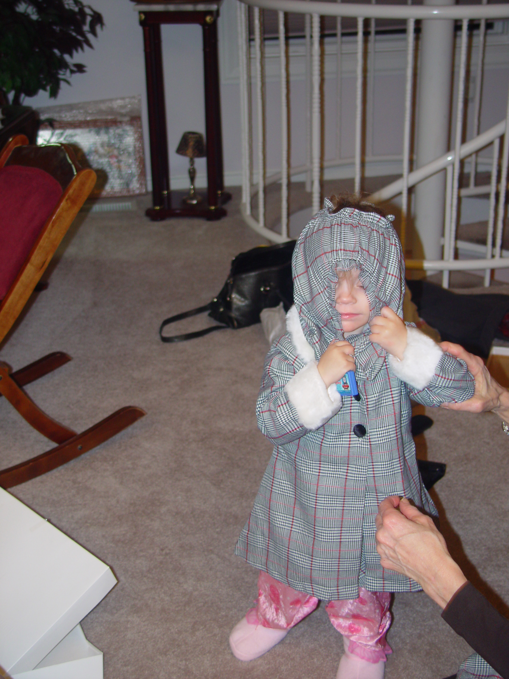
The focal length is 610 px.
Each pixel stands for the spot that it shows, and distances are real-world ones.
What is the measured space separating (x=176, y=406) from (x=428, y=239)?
1.46m

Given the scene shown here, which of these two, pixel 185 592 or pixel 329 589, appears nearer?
pixel 329 589

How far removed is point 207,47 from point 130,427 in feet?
7.25

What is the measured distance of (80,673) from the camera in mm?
1150

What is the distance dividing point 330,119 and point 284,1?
1.72 meters

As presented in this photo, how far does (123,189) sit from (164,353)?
1973 millimetres

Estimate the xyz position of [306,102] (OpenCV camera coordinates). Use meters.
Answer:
(0.29, -1.32, 3.38)

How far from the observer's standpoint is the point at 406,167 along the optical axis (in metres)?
2.35

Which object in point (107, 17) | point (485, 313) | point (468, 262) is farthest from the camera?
point (107, 17)

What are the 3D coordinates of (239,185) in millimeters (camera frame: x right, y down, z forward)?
(-103, -1041, 4090)

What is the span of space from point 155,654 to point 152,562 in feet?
0.76

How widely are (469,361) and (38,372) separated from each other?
1545mm

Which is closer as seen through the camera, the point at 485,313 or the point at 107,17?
the point at 485,313

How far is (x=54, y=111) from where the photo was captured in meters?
3.67

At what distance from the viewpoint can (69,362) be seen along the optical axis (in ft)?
7.34

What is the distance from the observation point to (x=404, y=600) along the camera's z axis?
1.35 m

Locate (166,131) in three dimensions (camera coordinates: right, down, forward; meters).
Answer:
(-0.52, -1.22, 3.58)

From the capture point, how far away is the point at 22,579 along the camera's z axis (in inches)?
46.7

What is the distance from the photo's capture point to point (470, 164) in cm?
396

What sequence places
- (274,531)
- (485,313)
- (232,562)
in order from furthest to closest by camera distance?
(485,313)
(232,562)
(274,531)

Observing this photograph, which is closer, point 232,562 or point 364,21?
point 232,562

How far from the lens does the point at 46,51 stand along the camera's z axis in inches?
128

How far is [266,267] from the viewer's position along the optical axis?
2.35 metres
